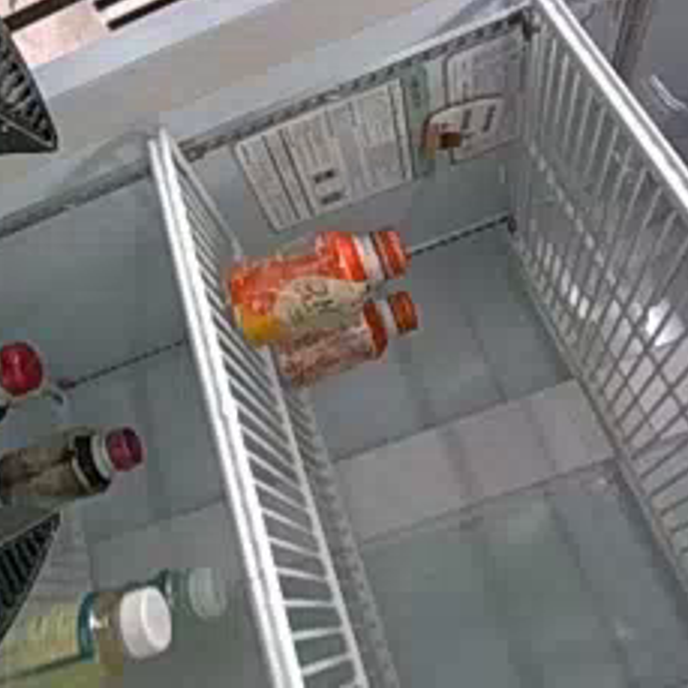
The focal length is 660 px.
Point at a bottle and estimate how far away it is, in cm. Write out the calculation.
Position in the image: (298, 289)
Endpoints: (236, 314), (403, 252)
Apparent size = √((403 − 236)² + (314 − 252)²) = 178 px
Real size ≈ 12.5 cm
Depth = focal length × real size ÷ apparent size = 660 × 12.5 ÷ 178 = 46.3 cm
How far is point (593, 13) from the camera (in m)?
0.49
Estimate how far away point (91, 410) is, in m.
0.77
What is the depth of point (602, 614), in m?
0.59
